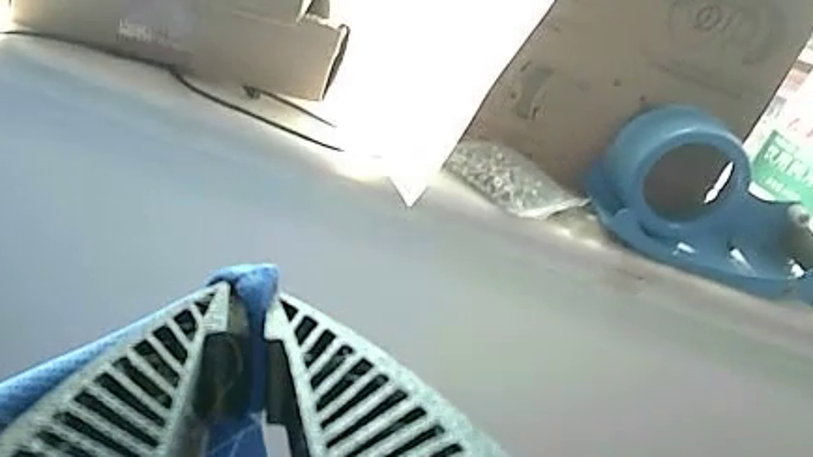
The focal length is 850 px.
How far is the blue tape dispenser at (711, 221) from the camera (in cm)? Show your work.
Real span ~ 15.2 cm
Edge pixels: (618, 132), (791, 298)
Apparent span = sqrt((791 - 618)**2 + (298 - 132)**2) = 240 px
Depth = focal length * real span / apparent span = 850 * 15.2 / 240 = 53.8 cm
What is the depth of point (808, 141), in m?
0.587
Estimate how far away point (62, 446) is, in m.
0.096
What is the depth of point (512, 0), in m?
0.449
